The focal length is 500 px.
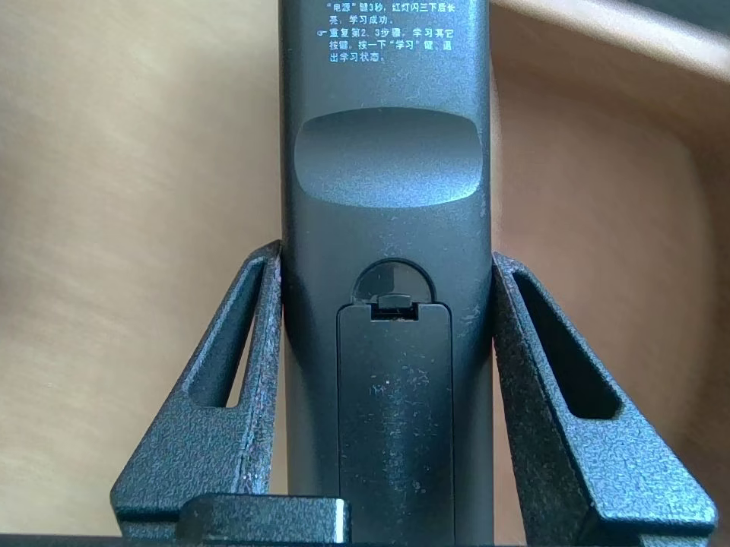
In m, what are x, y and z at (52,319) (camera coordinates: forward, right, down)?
(0.148, -0.097, 0.014)

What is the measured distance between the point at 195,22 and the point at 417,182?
10.0 cm

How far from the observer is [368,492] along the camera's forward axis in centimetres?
10.0

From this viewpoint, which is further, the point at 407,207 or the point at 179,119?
the point at 179,119

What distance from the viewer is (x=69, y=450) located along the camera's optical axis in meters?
0.15

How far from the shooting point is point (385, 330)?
0.10 m

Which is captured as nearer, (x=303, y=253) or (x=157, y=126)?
(x=303, y=253)

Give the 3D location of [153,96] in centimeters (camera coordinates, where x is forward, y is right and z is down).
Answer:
(15.1, -6.6, -5.5)

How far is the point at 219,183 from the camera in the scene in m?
0.15

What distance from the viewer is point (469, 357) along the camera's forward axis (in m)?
0.10

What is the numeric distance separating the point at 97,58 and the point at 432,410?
5.62 inches

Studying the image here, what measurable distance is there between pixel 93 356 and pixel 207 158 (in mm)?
72

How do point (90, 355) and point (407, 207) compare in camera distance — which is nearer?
point (407, 207)

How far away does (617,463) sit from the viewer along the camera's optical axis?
70 mm

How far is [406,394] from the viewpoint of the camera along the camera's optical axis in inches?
4.00

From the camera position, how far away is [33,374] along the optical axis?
5.82 inches

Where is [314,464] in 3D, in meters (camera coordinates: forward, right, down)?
(0.102, -0.011, 0.040)

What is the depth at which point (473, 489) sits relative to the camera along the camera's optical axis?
103mm

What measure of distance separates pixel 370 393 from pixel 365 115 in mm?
57

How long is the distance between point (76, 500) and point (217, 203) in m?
0.10

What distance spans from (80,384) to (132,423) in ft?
0.07
